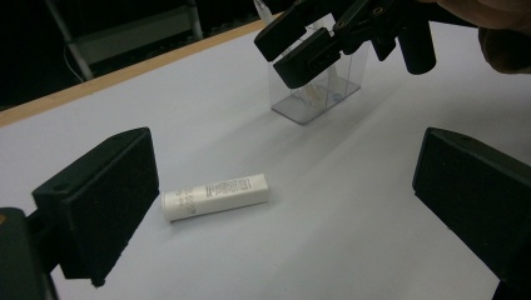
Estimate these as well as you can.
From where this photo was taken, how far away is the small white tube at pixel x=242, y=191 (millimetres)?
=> ~230 millimetres.
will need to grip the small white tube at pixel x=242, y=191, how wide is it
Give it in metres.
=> ~0.022 metres.
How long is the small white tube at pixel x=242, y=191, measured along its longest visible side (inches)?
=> ~3.4 inches.
